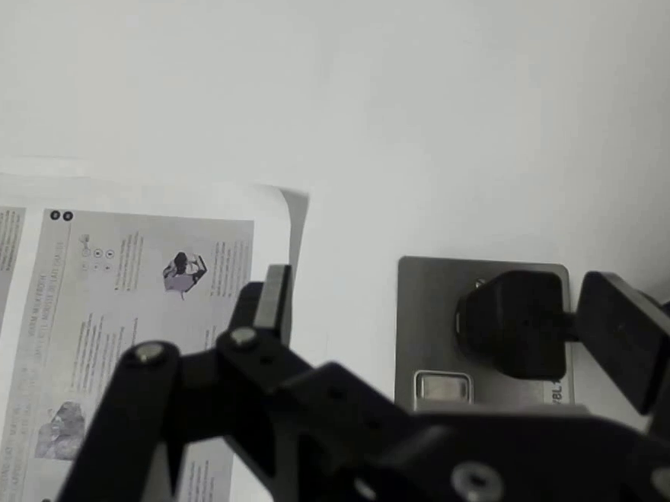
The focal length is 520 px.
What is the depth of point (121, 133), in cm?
29.6
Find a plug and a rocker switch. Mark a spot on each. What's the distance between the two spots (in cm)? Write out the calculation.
Plug: at (515, 326), depth ≈ 23.7 cm
Rocker switch: at (443, 386), depth ≈ 25.9 cm
Difference in the image plane ≈ 4.4 cm
Depth difference = 25.9 - 23.7 = 2.2 cm
Total distance = √(difference in the image plane² + depth difference²) = √(4.4² + 2.2²) = 4.9 cm
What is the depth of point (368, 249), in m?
0.276
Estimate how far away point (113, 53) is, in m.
0.309
